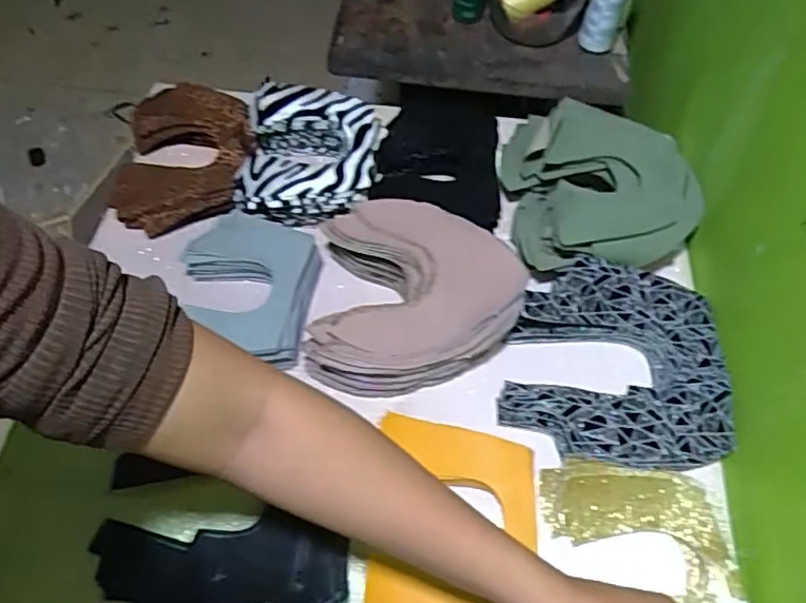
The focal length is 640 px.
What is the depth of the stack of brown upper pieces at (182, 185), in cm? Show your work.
Edge pixels: (178, 83), (178, 228)
True span: about 15.7 cm
Span in pixels = 228 - 83 = 145 px
Depth = focal length * true span / span in pixels = 640 * 15.7 / 145 = 69.3 cm
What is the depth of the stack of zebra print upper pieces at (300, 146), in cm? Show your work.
Edge pixels: (323, 88), (294, 226)
True span: about 15.0 cm
Span in pixels = sqrt((323 - 294)^2 + (226 - 88)^2) = 141 px
Depth = focal length * true span / span in pixels = 640 * 15.0 / 141 = 68.1 cm
